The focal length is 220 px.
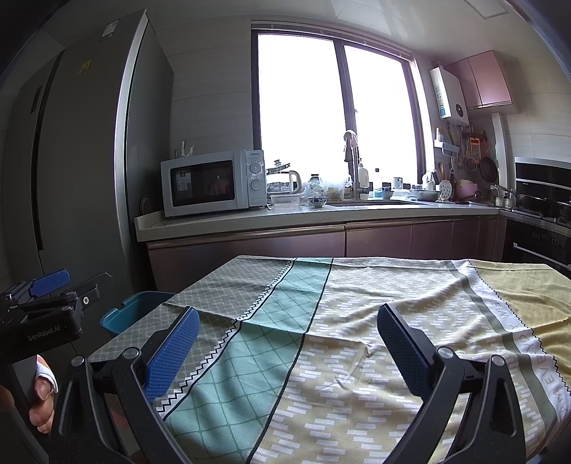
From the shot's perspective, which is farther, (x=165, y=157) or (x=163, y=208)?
(x=165, y=157)

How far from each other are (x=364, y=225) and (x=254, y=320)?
642 mm

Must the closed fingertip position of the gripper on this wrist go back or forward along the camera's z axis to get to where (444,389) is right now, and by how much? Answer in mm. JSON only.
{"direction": "back", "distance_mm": 86}

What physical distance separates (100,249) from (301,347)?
0.71 m

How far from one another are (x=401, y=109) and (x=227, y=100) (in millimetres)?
1430

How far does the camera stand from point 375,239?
0.82m

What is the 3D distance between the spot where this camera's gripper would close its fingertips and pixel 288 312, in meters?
0.18

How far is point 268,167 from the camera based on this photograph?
1222 mm

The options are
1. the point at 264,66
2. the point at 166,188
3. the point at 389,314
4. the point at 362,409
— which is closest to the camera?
the point at 389,314

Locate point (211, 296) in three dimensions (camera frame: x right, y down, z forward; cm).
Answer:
(-13.1, 8.5, 35.9)

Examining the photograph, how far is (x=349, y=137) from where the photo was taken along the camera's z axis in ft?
3.45

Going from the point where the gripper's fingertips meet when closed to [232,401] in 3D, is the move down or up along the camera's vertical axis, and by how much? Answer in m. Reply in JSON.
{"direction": "down", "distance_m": 0.101}

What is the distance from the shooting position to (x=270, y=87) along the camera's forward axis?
3.975ft

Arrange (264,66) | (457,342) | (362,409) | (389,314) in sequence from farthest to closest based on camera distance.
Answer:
(264,66), (457,342), (362,409), (389,314)

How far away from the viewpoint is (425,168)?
5.158 ft

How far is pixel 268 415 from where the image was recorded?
5.62 inches

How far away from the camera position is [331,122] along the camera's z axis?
1.35 meters

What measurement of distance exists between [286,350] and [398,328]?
17.2cm

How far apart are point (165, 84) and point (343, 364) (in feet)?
4.59

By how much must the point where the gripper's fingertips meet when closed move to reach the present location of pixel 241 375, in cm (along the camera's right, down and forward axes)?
(-4.6, 9.2, 6.0)

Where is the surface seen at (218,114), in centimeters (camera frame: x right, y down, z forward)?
(-40.7, -78.5, 108.0)

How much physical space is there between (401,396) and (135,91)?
41.77 inches

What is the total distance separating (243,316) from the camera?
0.30m

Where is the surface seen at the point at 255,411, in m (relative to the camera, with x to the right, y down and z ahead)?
(-0.027, 0.139, 0.147)

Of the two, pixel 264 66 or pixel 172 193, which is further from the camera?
pixel 264 66

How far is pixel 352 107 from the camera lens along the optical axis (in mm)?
1326

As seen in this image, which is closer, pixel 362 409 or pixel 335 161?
pixel 362 409
